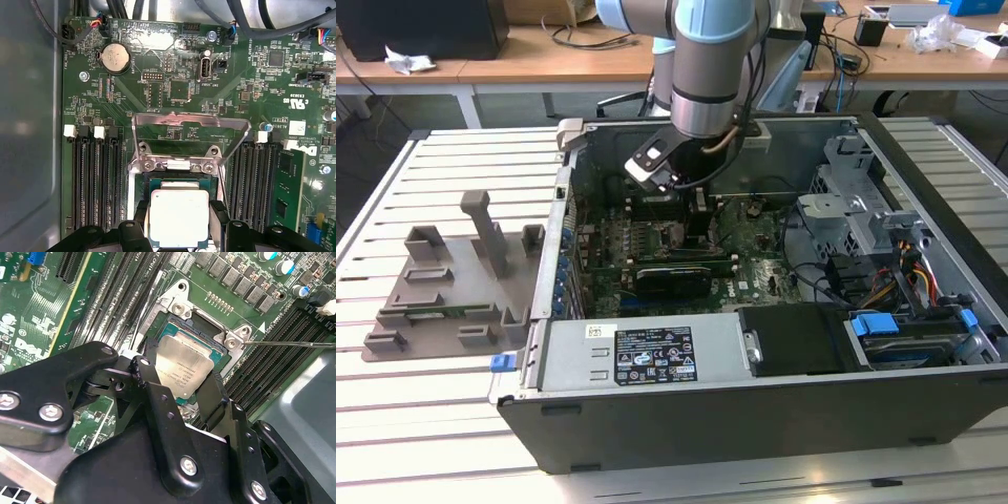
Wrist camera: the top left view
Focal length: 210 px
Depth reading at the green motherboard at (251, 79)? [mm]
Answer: 162 millimeters
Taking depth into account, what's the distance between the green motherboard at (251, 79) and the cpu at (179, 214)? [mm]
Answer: 117 millimeters
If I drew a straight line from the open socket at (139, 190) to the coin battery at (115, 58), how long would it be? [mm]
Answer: 102 millimeters
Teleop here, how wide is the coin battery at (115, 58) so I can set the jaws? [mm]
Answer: 22 millimeters
